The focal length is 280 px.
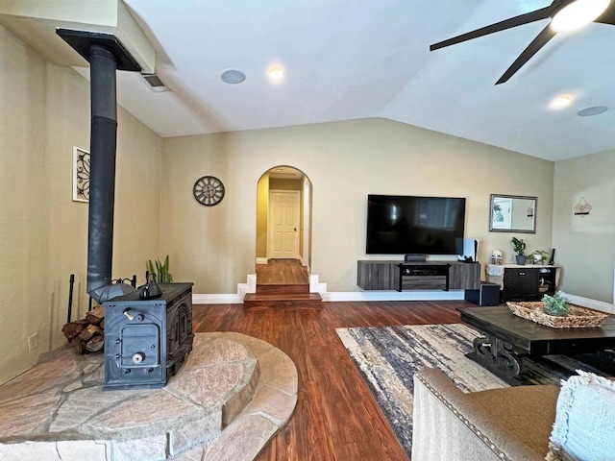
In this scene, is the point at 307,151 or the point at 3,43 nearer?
the point at 3,43

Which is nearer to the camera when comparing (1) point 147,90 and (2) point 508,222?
(1) point 147,90

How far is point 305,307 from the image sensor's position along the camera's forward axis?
4.41 m

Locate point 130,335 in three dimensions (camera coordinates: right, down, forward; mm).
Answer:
(-1186, 704, 1884)

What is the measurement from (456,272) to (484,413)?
167 inches

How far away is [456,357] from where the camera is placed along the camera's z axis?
2820mm

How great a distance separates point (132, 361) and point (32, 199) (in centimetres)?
155

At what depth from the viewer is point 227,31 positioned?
91.5 inches

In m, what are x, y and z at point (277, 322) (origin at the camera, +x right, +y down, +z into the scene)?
(-0.41, 1.24, 3.79)

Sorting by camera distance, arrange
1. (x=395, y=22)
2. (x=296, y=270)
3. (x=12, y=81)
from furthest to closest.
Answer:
(x=296, y=270) → (x=395, y=22) → (x=12, y=81)

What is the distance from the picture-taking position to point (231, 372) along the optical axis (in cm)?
212

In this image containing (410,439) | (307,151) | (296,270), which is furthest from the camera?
(296,270)

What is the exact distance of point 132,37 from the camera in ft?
6.93

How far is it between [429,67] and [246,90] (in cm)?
217

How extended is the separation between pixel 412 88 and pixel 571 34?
160 cm

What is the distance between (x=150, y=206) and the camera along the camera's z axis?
4.17 m

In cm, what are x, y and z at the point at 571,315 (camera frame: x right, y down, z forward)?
(237, 76, 253)

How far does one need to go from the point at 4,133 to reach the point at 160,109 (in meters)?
1.83

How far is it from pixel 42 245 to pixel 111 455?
69.6 inches

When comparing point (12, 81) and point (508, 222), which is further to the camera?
point (508, 222)

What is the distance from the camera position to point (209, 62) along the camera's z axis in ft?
8.91

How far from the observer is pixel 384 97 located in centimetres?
407

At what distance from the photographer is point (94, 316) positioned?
248 centimetres
